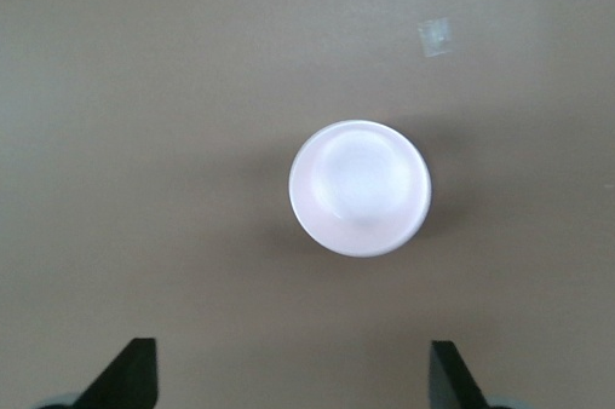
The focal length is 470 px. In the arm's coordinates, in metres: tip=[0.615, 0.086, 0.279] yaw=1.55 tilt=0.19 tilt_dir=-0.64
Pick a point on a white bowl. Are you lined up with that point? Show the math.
White bowl: pixel (360, 180)
Going straight down, the gripper lands at: (346, 167)
Error right in the picture ≈ 0.013 m
Error up in the picture ≈ -0.013 m
Picture right, in the arm's axes = (cos(yaw), sin(yaw)) = (cos(1.55), sin(1.55)) = (0.021, 1.000)
Picture up, in the arm's axes = (-sin(yaw), cos(yaw)) = (-1.000, 0.021)
Move = error right · picture right + error up · picture up = 0.013 · (0.021, 1.000) + (-0.013) · (-1.000, 0.021) = (0.013, 0.013) m
New position = tip + move = (0.615, 0.086) + (0.013, 0.013) = (0.628, 0.099) m
Length of the move = √(0.013² + 0.013²) = 0.018 m
Lined up (within 0.02 m)? 0.018 < 0.02, so yes
